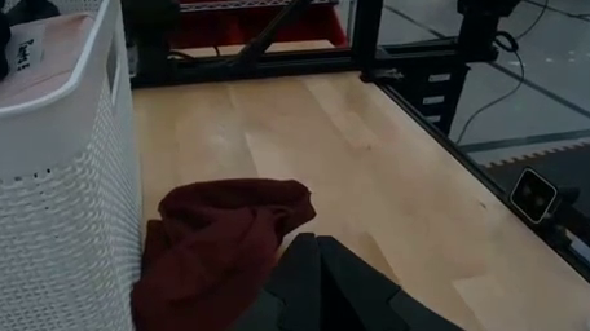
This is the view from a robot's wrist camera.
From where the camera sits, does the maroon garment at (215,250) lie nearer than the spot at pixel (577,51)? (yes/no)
yes
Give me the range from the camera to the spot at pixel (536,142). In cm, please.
234.9
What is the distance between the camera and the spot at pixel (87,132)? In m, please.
0.158
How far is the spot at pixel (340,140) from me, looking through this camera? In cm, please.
56.8
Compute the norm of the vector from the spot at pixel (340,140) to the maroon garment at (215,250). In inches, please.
12.0
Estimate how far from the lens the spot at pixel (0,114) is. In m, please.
0.128
